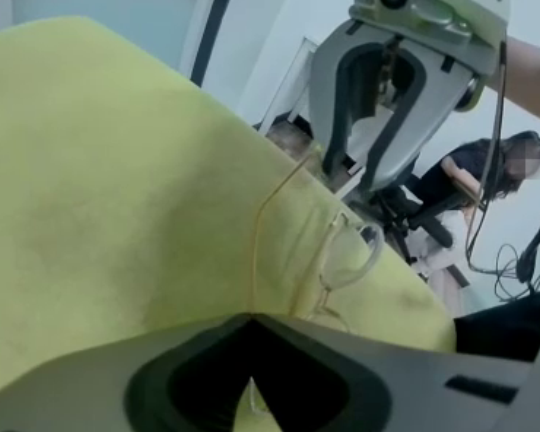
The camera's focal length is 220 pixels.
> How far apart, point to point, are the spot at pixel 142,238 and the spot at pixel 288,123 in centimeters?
172.7 centimeters
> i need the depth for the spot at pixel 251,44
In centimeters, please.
73.5 centimeters
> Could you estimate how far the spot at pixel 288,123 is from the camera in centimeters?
165.2 centimeters
